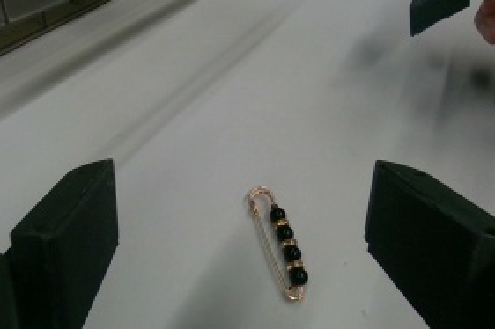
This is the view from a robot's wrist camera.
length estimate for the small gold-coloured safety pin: 54 mm
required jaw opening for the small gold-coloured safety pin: 14 mm
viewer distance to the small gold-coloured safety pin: 156 mm
